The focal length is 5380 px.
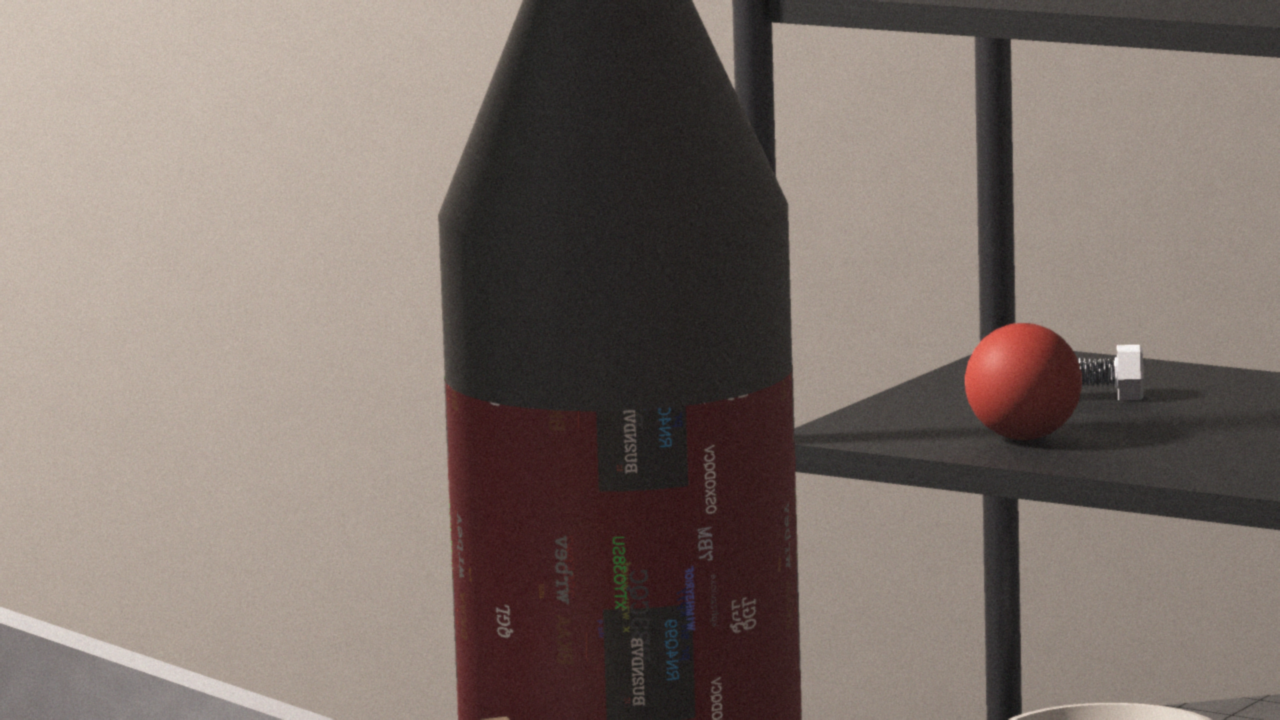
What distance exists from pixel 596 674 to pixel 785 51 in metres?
3.208

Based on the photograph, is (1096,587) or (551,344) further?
(1096,587)

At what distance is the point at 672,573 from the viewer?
1148mm

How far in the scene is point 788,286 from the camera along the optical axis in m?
1.164

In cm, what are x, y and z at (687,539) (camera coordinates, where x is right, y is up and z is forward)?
(1.0, -3.8, 114.7)

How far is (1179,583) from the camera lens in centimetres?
451.4

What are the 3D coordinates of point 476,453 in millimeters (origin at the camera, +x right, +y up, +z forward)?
(-35, -20, 1157)

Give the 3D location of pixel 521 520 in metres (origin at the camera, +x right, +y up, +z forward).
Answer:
(-0.025, -0.034, 1.150)

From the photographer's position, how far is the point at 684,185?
1.136 metres

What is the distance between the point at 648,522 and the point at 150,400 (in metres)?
3.167

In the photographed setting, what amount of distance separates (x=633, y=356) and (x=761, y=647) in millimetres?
74

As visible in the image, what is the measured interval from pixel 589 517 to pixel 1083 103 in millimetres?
3293

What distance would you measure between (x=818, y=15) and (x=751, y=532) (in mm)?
1424

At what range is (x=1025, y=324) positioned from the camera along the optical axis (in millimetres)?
2606

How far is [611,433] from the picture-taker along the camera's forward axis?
1.139 meters

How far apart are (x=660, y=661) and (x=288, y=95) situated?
3.133 m

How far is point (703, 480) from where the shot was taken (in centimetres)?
114.6

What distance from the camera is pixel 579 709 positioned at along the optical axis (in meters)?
1.154

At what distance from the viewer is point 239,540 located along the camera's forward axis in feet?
14.195

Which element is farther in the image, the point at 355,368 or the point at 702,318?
the point at 355,368
